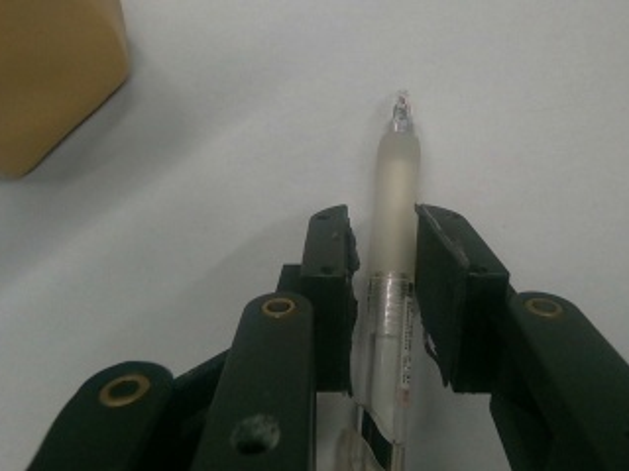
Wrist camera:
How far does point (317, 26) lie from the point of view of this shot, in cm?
13.6 cm

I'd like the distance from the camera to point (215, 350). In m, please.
0.106 m

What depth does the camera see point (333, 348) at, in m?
0.076 m

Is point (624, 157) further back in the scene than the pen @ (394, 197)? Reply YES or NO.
YES

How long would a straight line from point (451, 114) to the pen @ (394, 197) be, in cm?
4.4 cm

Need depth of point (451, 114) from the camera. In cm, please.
12.4 cm

